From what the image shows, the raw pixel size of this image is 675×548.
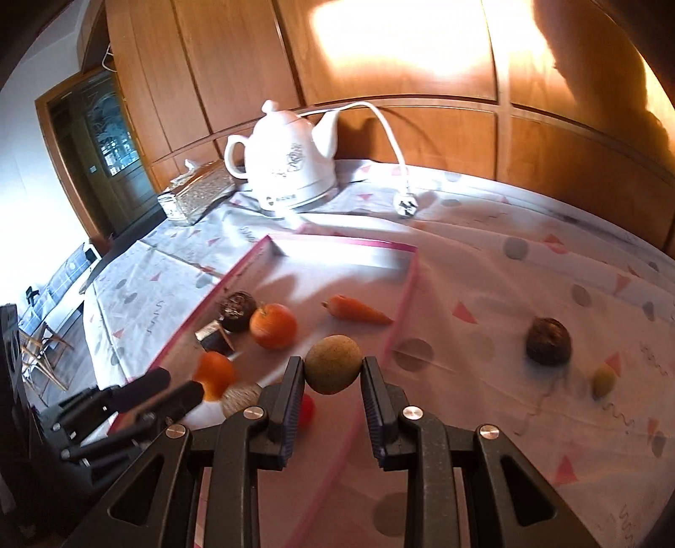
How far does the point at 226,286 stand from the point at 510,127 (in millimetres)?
464

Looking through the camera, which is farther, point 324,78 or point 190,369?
point 324,78

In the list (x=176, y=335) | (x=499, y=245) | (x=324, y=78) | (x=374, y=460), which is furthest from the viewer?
(x=324, y=78)

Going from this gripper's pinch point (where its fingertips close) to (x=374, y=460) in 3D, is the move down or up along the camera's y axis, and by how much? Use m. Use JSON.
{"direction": "down", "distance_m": 0.072}

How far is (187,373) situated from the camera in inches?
8.67

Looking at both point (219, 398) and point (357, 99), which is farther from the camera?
point (357, 99)

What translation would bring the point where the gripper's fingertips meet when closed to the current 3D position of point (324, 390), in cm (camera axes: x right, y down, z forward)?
(-0.4, 0.6, -1.9)

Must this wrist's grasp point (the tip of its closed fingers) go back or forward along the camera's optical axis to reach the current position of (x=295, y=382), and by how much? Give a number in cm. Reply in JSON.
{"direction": "back", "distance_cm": 3.0}

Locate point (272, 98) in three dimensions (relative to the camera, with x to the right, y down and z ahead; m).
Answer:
(-0.133, -0.447, 0.456)

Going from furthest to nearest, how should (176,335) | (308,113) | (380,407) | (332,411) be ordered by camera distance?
(308,113) → (176,335) → (332,411) → (380,407)

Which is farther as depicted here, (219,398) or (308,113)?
(308,113)

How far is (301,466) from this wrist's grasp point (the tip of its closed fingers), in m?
0.084

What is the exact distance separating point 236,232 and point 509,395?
0.427m

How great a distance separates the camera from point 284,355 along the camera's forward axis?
0.216m

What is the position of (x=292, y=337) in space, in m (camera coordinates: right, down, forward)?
(-0.032, 0.035, 0.213)

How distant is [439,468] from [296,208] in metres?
0.418

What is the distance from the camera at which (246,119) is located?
0.540m

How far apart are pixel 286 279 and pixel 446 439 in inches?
9.84

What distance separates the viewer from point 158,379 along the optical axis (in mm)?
164

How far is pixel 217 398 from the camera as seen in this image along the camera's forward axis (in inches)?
7.03

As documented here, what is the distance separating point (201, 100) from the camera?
21.70 inches

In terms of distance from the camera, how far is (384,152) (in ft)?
1.407

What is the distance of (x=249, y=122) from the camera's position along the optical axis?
0.545 meters

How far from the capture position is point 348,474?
5.49 inches

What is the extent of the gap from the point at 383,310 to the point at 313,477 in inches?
5.92

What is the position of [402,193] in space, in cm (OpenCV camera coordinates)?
(9.8, -14.0, 33.2)

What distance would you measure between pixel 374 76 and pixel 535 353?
0.462 metres
